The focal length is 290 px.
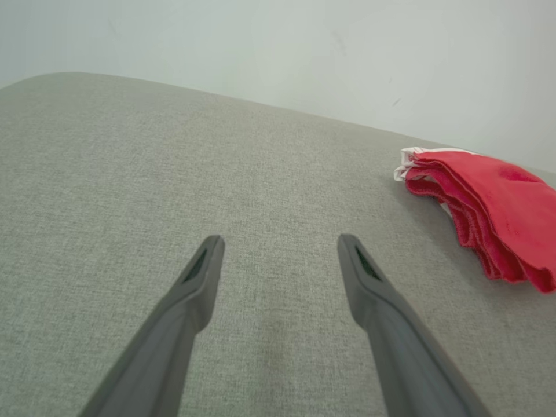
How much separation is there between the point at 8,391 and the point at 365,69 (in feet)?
2.051

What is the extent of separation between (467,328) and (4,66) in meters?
0.858

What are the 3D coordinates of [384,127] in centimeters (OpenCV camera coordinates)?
(23.4, -17.8, 62.4)

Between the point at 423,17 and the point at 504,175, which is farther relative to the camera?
the point at 423,17

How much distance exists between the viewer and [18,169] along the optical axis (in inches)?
7.68

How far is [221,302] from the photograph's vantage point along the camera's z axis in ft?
0.508

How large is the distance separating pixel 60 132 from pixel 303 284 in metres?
0.243

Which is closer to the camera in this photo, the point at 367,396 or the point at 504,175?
the point at 367,396

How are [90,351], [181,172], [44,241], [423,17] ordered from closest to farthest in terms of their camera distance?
[90,351] → [44,241] → [181,172] → [423,17]

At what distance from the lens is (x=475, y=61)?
54.1 centimetres

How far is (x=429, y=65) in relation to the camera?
0.544 meters

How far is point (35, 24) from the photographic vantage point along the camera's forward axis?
0.491m

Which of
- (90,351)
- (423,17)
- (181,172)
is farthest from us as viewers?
(423,17)

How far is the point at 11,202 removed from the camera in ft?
0.562

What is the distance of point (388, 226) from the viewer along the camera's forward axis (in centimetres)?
22.4

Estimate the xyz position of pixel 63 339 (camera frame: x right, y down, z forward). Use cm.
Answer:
(-9.6, 5.9, 12.4)

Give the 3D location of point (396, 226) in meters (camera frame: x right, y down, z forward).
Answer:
(0.093, 0.014, 0.227)

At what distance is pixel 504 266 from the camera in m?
0.192

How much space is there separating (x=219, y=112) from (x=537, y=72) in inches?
25.90

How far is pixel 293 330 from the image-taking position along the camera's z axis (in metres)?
0.152

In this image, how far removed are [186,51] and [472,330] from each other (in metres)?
0.585

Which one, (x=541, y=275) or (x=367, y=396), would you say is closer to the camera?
(x=367, y=396)

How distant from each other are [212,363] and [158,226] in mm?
89
